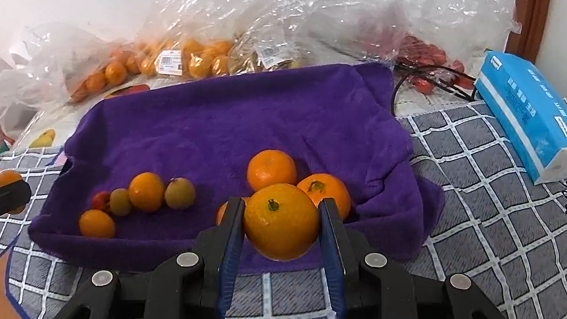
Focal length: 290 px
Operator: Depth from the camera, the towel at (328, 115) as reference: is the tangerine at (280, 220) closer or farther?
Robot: closer
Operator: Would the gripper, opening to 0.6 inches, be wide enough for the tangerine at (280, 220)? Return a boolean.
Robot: False
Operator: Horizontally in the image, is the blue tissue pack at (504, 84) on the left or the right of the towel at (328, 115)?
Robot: right
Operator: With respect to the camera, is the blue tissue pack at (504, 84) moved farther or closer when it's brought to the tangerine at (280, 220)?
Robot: closer
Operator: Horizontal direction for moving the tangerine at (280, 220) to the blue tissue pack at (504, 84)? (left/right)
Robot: right
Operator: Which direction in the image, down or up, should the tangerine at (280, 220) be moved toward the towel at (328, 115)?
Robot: up
